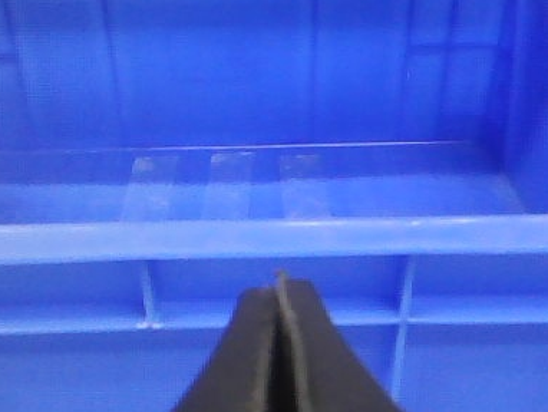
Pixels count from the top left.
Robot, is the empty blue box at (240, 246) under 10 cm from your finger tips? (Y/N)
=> Y
